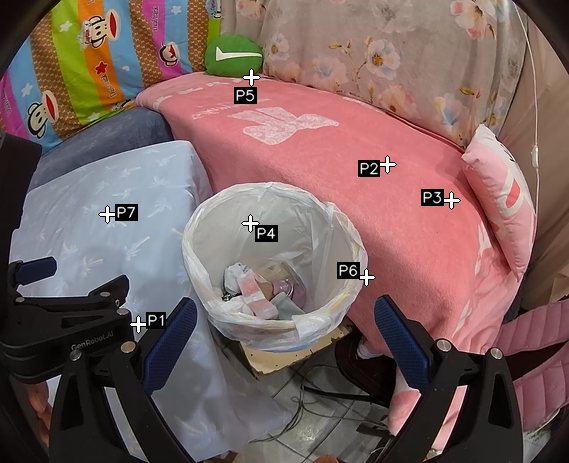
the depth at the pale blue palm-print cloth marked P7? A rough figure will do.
approx. 32 centimeters
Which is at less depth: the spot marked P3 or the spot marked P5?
the spot marked P3
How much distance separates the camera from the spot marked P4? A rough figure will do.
approx. 42 centimeters
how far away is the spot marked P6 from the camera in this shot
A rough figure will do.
approx. 35 centimeters
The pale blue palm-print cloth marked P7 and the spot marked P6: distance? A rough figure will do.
approx. 49 centimeters
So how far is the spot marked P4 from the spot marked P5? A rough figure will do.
approx. 102 centimeters
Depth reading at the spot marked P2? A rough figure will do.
approx. 44 centimeters
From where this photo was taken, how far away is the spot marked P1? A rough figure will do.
approx. 21 centimeters
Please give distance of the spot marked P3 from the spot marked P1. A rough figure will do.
approx. 60 centimeters
